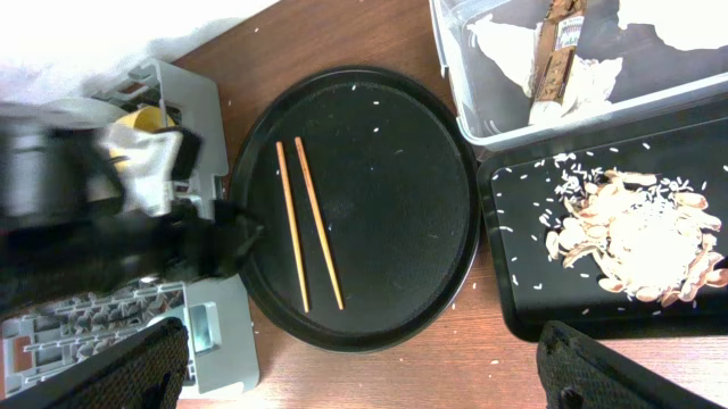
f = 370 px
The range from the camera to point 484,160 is forty centimetres.
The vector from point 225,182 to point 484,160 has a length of thirty-eight centimetres.
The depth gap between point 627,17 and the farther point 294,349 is sixteen centimetres.
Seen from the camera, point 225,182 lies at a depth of fifty-seven centimetres.
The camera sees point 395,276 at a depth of forty-five centimetres.
